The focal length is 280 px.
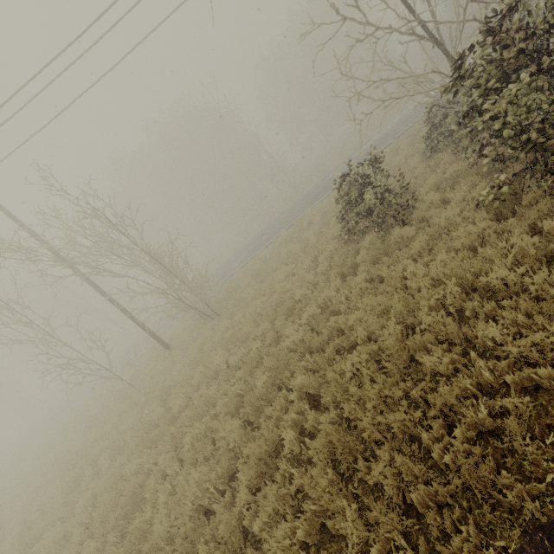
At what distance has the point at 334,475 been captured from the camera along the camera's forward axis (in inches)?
156

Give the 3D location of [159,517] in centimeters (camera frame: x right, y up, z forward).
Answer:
(-241, -494, 569)

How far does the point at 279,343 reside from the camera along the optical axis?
8242 mm

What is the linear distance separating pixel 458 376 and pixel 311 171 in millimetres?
33278

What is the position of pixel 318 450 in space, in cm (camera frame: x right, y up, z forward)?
(66, -277, 441)

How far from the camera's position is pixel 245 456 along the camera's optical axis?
5.39 metres

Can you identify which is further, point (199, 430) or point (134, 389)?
point (134, 389)

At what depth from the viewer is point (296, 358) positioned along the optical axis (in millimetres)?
6945

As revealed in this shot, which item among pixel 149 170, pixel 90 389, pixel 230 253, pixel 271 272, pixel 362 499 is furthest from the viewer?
pixel 149 170

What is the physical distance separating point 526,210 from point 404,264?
2416 mm

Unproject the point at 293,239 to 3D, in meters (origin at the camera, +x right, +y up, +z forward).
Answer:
(0.94, 2.22, 16.30)

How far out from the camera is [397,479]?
3.71 meters

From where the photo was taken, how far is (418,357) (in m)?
4.49

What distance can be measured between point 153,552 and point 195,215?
34644mm

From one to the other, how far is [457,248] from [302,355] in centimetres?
447

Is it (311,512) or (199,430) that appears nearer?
(311,512)

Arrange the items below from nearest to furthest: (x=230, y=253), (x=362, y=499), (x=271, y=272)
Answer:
(x=362, y=499) < (x=271, y=272) < (x=230, y=253)

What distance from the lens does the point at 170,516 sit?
5.60 meters

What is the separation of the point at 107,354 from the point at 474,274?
15132mm

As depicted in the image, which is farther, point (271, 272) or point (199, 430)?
point (271, 272)

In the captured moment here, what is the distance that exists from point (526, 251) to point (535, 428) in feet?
9.84

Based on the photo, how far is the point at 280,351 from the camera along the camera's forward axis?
25.6ft
